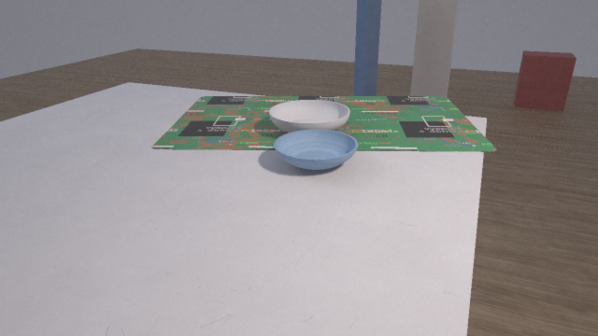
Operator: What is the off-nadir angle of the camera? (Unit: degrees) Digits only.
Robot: 66
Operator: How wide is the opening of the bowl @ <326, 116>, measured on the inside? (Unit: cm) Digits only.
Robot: 12
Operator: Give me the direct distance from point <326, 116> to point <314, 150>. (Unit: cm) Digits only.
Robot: 13
